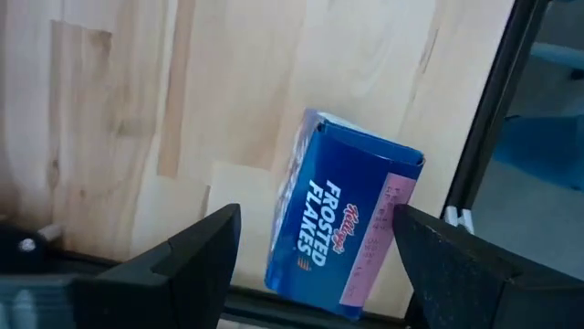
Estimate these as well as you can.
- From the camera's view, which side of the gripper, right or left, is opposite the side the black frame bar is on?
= left
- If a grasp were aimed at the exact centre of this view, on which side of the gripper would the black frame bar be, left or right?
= right
